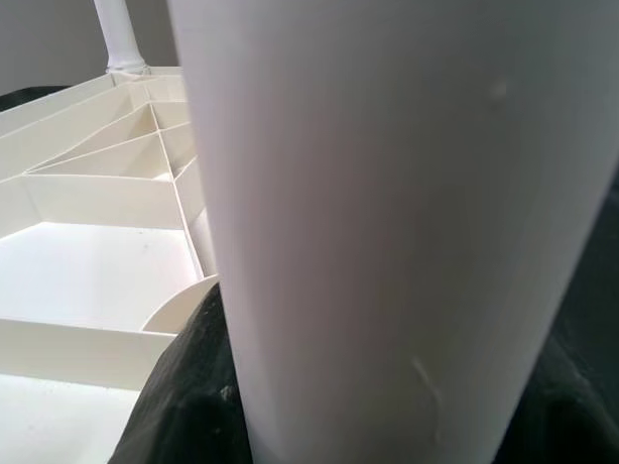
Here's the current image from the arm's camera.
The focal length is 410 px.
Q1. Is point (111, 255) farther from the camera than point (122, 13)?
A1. nope

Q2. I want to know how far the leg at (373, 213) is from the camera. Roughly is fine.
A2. 5 centimeters

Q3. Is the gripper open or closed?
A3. Partly closed, around an object

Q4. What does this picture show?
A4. A large white cylindrical piece fills the foreground between dark gripper fingers, with a white ribbed panel and an upright white post behind it on the left.

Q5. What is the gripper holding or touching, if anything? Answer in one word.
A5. Cylinder

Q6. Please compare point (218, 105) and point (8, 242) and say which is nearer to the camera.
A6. point (218, 105)

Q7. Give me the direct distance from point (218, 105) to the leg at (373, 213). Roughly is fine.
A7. 2 centimeters

